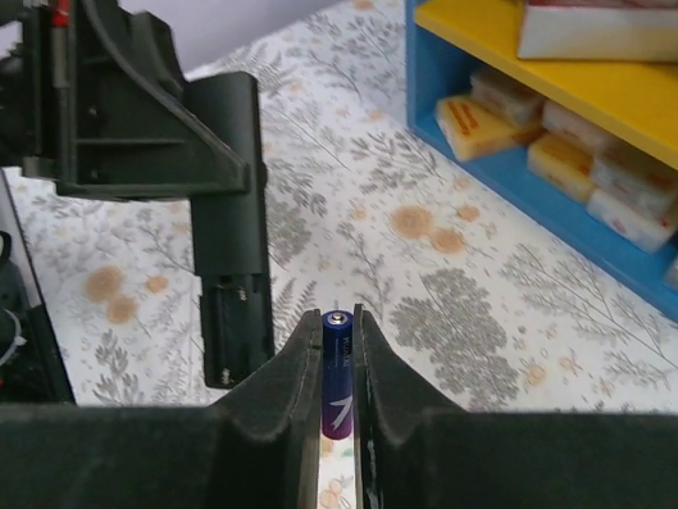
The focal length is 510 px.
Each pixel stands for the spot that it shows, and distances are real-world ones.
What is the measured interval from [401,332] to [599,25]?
26.9cm

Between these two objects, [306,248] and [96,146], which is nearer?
[96,146]

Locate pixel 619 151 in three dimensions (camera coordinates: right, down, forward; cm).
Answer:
(23.2, -8.5, 41.1)

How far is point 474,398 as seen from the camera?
383mm

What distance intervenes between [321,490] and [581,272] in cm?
28.0

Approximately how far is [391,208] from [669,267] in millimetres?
244

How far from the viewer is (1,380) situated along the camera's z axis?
43.1 cm

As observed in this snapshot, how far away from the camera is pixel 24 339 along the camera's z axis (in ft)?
1.463

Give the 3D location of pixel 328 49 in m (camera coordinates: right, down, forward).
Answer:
(-0.013, -0.268, 0.658)

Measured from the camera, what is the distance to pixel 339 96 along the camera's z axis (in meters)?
0.600

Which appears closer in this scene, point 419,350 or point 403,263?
point 419,350

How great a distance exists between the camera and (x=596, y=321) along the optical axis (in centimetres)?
40.5

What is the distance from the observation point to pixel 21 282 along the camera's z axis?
498 mm

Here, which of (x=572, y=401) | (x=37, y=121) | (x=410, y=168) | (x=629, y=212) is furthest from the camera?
(x=410, y=168)

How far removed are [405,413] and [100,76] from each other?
23.1cm

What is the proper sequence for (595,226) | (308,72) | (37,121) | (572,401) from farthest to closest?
(308,72) > (595,226) > (572,401) > (37,121)

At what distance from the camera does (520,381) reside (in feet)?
1.264

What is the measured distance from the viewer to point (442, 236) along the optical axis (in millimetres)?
470

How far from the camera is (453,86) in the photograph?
0.531m

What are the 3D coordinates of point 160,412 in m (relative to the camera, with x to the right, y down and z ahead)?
(-0.012, 0.011, 0.035)

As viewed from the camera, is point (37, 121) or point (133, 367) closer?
point (37, 121)

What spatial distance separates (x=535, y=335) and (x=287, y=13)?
0.569 metres

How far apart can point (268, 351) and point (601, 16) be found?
316 mm
